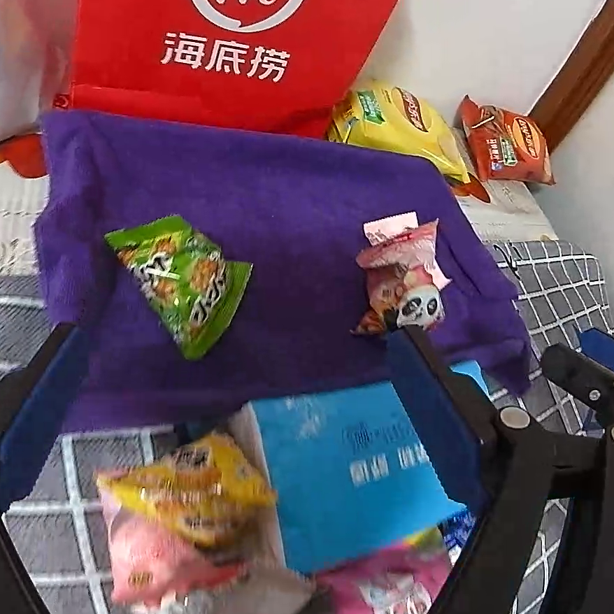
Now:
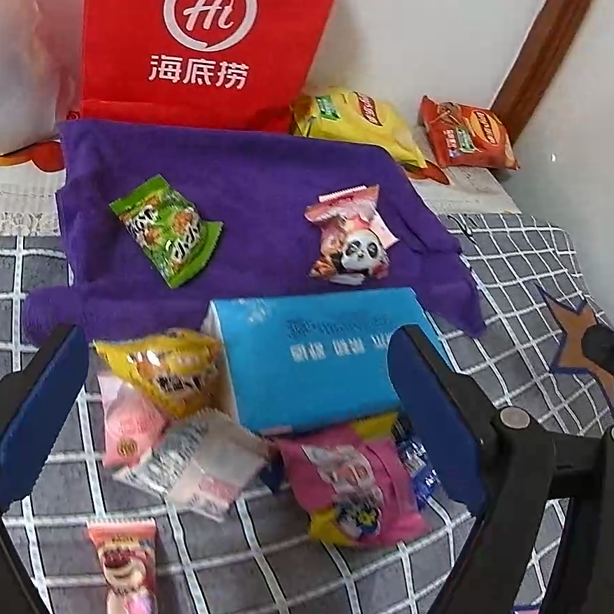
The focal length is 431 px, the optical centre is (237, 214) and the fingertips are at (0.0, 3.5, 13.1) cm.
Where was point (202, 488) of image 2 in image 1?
out of view
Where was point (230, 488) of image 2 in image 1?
out of view
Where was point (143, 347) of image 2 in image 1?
[161, 478]
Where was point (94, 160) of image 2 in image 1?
[85, 172]
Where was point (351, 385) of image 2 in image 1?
[416, 504]
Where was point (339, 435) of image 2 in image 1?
[393, 555]
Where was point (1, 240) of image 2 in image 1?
out of view
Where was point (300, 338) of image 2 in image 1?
[360, 452]
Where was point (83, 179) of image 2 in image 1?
[71, 204]
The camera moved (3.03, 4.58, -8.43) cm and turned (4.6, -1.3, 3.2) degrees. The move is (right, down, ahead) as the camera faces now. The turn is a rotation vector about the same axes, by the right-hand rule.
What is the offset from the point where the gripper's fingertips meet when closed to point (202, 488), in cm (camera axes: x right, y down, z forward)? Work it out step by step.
Same point in image 1: out of view, so can't triangulate
Estimated depth ≈ 18.8 cm
Right of the camera ≈ -1.8 cm
Down from the camera ≈ 14.1 cm
Offset = (right, down, depth) - fingertips = (-1.8, 14.1, 18.8) - (0.0, 3.5, 13.1) = (-1.8, 10.6, 5.7) cm
Between the fingers? no
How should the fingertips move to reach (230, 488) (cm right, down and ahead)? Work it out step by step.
Same point in image 1: out of view, so can't triangulate
Estimated depth ≈ 18.9 cm
Right of the camera ≈ -0.4 cm
Down from the camera ≈ 14.1 cm
Offset = (right, down, depth) - fingertips = (-0.4, 14.1, 18.9) - (0.0, 3.5, 13.1) = (-0.4, 10.6, 5.8) cm
Between the fingers? no
